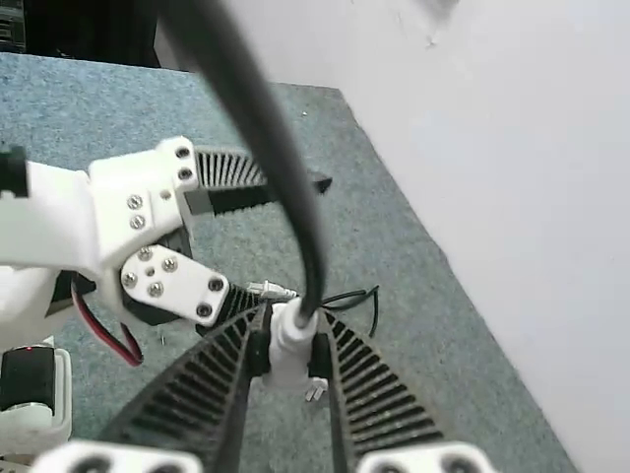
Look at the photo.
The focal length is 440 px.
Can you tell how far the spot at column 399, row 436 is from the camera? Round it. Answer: The camera is 8 centimetres from the spot at column 399, row 436.
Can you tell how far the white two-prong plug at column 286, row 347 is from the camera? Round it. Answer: The camera is 12 centimetres from the white two-prong plug at column 286, row 347.
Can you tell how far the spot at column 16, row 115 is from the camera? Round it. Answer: The camera is 49 centimetres from the spot at column 16, row 115.
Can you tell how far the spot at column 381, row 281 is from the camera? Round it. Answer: The camera is 56 centimetres from the spot at column 381, row 281.
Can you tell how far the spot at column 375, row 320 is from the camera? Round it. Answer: The camera is 52 centimetres from the spot at column 375, row 320.
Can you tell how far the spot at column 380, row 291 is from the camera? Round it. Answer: The camera is 55 centimetres from the spot at column 380, row 291.
